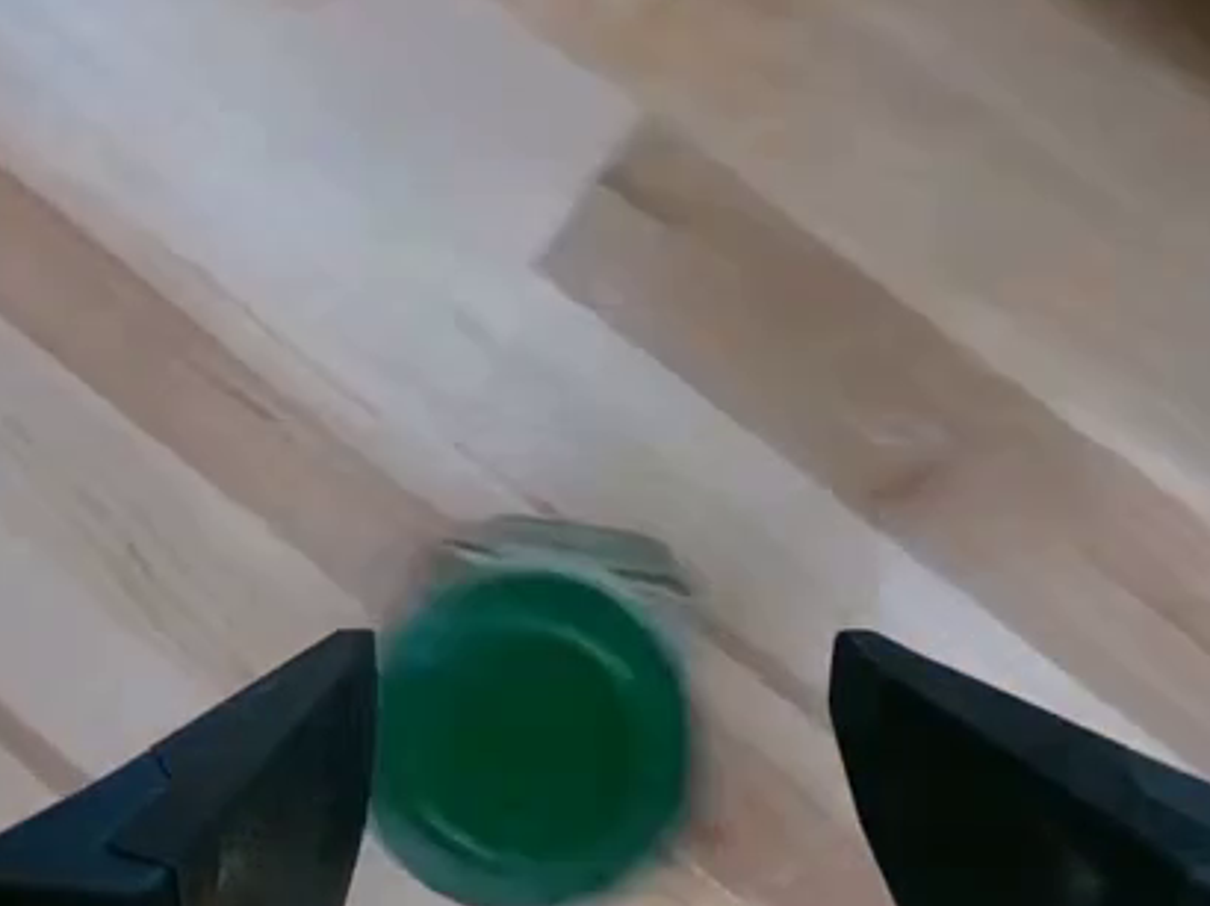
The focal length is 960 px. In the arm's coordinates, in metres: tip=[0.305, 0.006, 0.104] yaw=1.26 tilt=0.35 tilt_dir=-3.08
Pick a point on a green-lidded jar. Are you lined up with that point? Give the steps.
Green-lidded jar: pixel (532, 718)
Going straight down, the gripper lands at: (611, 664)
Offset right in the picture ≈ -0.009 m
Offset up in the picture ≈ -0.007 m
Picture right, in the arm's axes = (cos(yaw), sin(yaw)) = (cos(1.26), sin(1.26)) = (0.306, 0.952)
Picture up, in the arm's axes = (-sin(yaw), cos(yaw)) = (-0.952, 0.306)
Move = offset right × picture right + offset up × picture up = -0.009 × (0.306, 0.952) + (-0.007) × (-0.952, 0.306) = (0.004, -0.011) m
New position = tip + move = (0.305, 0.006) + (0.004, -0.011) = (0.309, -0.005) m
Distance to move = √(0.004² + (-0.011)²) = 0.012 m
Lined up (within 0.02 m)? 0.012 < 0.02, so yes
